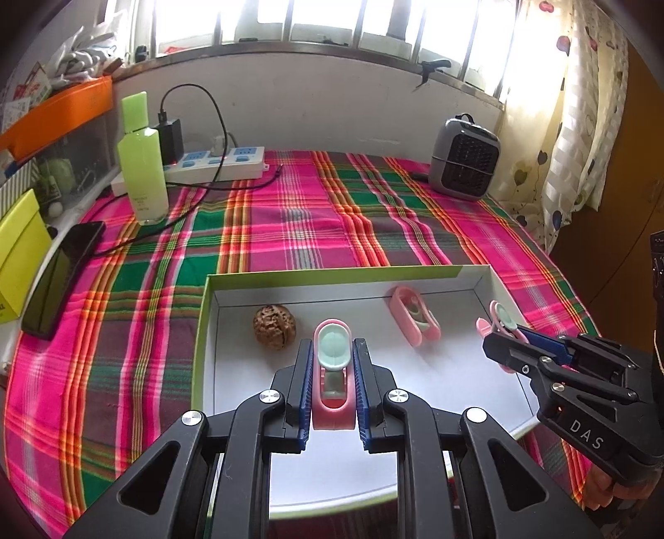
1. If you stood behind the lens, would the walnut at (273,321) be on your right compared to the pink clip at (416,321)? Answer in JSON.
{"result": "no"}
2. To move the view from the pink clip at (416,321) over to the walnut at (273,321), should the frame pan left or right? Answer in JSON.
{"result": "left"}
